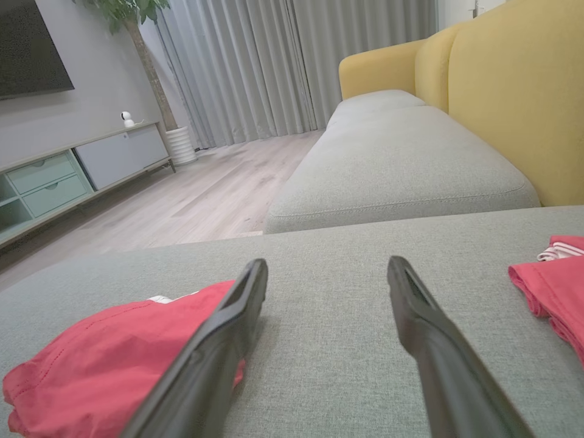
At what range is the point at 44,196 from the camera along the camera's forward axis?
1.960 meters

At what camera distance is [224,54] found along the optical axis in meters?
3.592

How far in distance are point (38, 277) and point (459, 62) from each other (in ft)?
4.695

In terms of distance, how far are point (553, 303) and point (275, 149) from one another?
2998 mm

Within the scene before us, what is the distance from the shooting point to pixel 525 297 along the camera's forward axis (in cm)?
22.3

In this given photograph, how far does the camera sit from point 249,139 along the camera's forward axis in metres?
3.947

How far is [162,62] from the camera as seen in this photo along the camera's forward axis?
3654 millimetres

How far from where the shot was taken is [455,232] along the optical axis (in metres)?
0.347

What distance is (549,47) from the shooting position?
1.669 feet

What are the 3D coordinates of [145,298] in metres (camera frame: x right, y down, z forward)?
(-0.171, 0.095, 0.364)

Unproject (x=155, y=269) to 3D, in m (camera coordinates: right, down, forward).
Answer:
(-0.192, 0.073, 0.440)

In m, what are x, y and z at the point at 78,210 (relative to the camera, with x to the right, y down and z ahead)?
(-1.699, -0.065, 2.552)

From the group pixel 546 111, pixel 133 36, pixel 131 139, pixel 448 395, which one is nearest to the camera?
pixel 448 395

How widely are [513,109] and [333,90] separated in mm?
3028

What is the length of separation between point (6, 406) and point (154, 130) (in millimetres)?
2991

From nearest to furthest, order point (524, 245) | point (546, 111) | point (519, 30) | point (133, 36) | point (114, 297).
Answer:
point (524, 245) → point (114, 297) → point (546, 111) → point (519, 30) → point (133, 36)

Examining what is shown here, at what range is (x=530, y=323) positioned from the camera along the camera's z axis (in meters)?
0.200

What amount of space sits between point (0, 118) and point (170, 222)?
135.5cm

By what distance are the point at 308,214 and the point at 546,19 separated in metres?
0.583

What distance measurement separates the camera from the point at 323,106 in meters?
3.546

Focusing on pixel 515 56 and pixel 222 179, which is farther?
pixel 222 179

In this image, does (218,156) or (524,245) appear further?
(218,156)

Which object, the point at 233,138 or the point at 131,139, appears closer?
the point at 131,139
